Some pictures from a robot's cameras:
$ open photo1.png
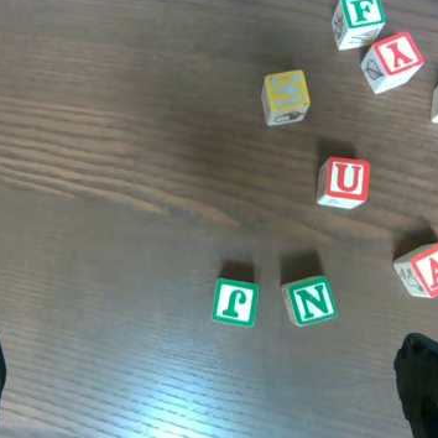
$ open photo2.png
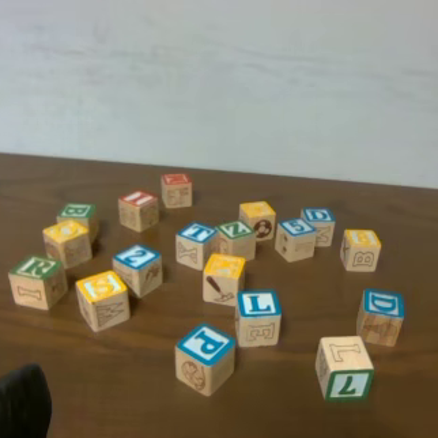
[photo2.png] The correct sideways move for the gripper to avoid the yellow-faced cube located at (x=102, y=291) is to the right.
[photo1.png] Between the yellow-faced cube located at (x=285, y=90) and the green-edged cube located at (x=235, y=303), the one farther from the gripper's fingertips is the yellow-faced cube.
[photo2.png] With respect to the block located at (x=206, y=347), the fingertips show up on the right side of the frame.
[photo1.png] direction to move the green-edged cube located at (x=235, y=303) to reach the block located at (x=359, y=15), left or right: right
